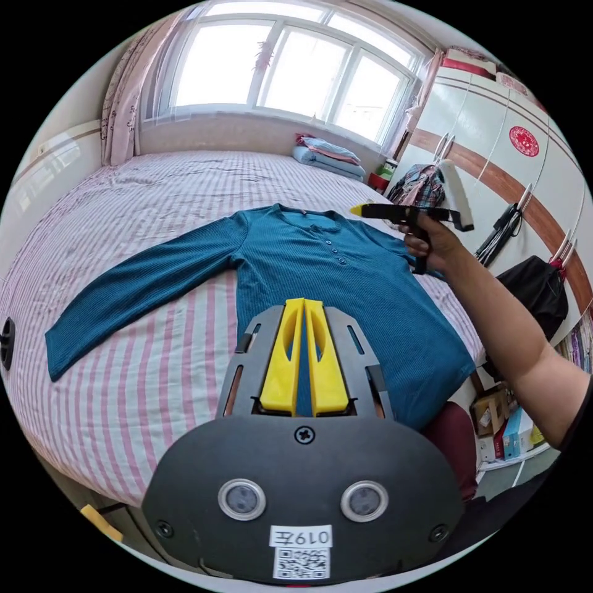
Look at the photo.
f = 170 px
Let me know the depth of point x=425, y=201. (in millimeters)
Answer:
Approximately 1535 millimeters
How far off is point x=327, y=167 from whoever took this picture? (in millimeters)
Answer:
Approximately 1576 millimeters
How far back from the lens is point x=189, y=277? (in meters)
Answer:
Approximately 0.380 meters
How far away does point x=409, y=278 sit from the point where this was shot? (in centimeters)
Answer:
Approximately 61.1 centimeters
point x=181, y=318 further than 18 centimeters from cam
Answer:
Yes
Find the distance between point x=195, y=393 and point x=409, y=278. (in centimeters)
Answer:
Approximately 76.6 centimeters
